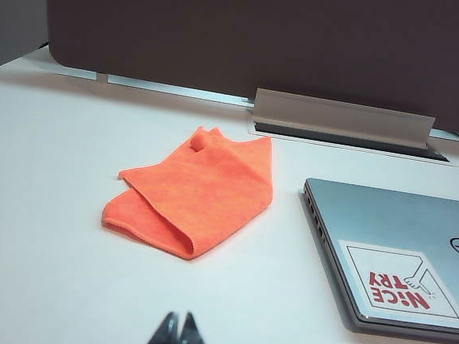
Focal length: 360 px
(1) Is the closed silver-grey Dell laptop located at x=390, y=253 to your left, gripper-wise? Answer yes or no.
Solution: no
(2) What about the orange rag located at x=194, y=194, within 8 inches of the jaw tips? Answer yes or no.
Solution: no
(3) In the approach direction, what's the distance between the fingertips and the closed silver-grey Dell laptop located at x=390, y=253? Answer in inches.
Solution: approximately 8.7 inches
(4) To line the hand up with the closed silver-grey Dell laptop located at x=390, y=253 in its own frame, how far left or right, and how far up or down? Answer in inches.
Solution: 7.1 inches to the right, then 6.3 inches down
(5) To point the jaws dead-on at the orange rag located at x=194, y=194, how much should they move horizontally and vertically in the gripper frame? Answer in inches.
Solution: 0.8 inches to the left, then 5.6 inches down
